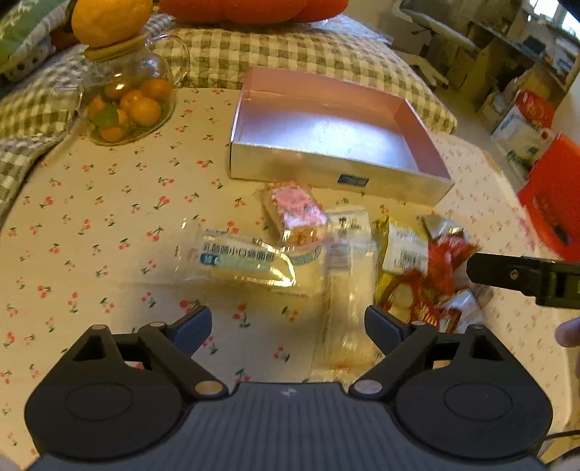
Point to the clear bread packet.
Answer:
[250, 263]

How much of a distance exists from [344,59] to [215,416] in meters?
0.428

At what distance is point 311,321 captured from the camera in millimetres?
186

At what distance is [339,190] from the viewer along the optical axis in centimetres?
25.1

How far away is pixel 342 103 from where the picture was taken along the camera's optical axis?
1.104 ft

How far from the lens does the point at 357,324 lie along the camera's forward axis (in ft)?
0.551

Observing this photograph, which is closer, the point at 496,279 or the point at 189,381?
the point at 189,381

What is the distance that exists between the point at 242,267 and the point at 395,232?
11.9cm

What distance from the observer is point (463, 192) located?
0.300m

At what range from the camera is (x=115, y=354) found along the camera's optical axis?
67mm

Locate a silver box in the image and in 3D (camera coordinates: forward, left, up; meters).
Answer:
(326, 170), at (0.227, -0.034, 0.066)

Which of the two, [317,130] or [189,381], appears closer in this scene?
[189,381]

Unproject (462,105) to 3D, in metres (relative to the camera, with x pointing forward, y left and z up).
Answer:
(1.314, -1.147, 0.924)

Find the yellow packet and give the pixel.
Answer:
(382, 286)

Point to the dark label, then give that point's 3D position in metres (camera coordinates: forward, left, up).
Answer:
(352, 179), at (0.237, -0.060, 0.061)

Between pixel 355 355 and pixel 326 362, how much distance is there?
0.065 feet

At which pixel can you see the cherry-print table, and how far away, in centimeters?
[91,217], 19.3 centimeters

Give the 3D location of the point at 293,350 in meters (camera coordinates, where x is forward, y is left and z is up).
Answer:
(0.173, -0.004, -0.070)

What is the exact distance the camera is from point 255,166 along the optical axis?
223mm

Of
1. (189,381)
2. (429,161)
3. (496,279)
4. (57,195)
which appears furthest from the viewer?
(429,161)

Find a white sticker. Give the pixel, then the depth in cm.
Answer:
[406,250], 19.0 cm

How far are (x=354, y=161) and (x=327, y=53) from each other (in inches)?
9.21

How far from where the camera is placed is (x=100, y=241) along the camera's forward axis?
7.26 inches
